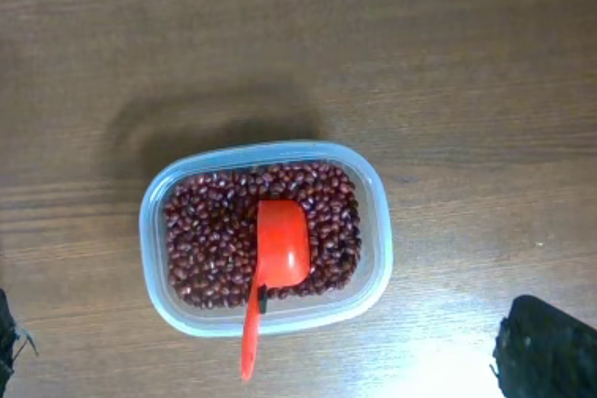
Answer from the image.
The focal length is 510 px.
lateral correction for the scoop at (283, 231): right
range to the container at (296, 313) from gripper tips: 25.2 cm
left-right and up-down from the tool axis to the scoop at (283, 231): 1.2 cm to the right; 12.7 cm down
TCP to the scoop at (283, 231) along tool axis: 20.4 cm
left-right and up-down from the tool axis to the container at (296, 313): 2.1 cm to the right; 17.4 cm down
